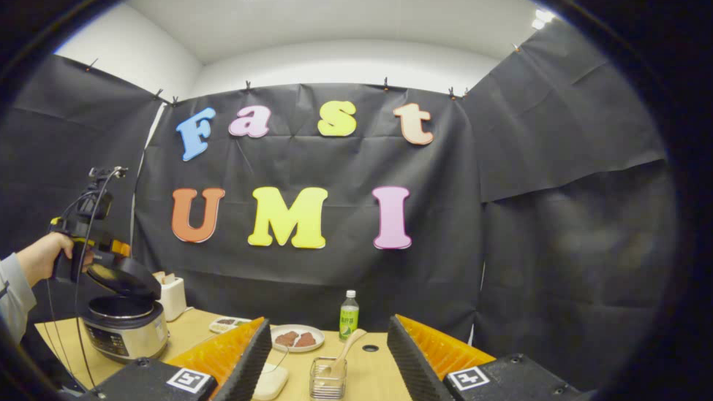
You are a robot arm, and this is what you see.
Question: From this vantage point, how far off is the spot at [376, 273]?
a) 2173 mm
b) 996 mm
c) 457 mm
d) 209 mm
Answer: b) 996 mm

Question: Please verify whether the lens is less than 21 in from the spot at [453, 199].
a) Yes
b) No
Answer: b) No

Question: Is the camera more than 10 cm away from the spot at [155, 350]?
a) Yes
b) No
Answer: a) Yes

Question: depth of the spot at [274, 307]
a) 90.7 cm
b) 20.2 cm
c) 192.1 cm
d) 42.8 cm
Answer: a) 90.7 cm

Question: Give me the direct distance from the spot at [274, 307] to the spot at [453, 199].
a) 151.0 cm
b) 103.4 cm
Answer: b) 103.4 cm

